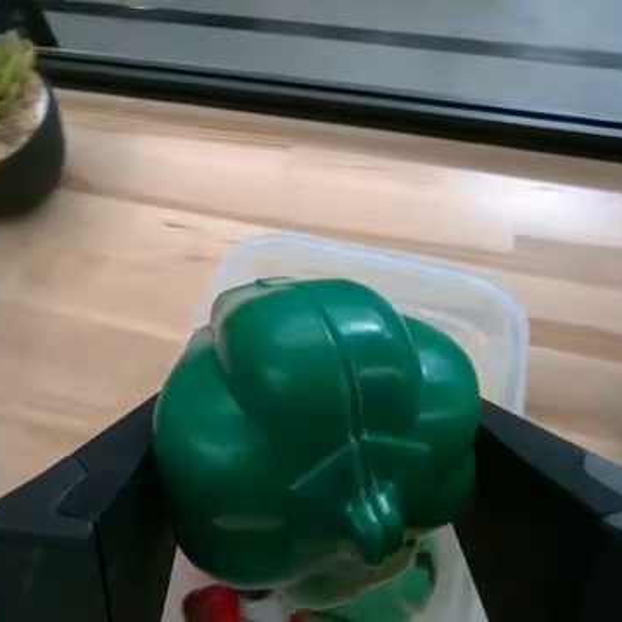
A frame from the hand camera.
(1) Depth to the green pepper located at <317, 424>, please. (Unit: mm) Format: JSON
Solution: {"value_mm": 67}
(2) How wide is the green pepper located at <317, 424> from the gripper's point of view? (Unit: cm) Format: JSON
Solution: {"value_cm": 4.4}
